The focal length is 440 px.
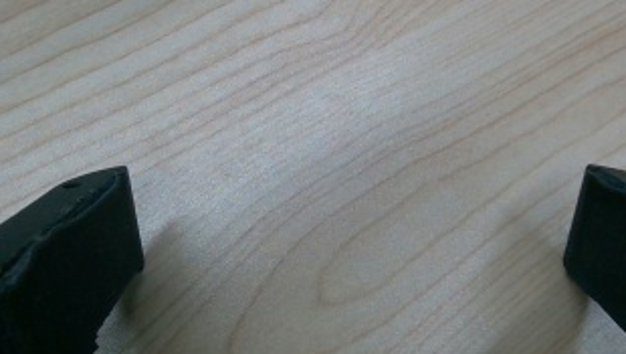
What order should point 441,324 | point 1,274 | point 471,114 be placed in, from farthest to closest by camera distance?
point 471,114, point 441,324, point 1,274

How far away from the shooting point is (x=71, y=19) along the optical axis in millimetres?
124

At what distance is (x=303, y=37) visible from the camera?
12.1 cm

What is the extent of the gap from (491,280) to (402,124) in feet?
0.139

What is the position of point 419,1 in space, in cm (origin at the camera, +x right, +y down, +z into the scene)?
(3.0, -5.0, 12.6)

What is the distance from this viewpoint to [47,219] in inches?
2.55

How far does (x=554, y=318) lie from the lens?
0.089 meters

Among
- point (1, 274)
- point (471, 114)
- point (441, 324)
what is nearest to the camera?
point (1, 274)

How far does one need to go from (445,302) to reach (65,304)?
0.070 meters

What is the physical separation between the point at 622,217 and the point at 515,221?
0.029 metres

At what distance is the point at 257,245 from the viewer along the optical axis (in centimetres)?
9.7

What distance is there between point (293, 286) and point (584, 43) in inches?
4.05

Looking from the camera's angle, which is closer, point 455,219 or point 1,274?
point 1,274

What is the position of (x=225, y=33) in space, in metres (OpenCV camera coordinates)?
(-0.024, -0.039, 0.122)

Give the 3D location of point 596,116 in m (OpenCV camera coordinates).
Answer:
(0.072, -0.015, 0.110)

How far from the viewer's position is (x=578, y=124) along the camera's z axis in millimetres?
109

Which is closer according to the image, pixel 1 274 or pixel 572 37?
pixel 1 274

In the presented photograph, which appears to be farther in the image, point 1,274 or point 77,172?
point 77,172

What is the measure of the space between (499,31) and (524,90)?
0.065 feet

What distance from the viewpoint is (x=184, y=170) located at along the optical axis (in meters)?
0.105

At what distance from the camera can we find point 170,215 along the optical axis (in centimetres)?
10.0

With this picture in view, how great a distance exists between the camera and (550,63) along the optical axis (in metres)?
0.117

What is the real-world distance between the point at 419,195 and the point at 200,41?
7.1cm
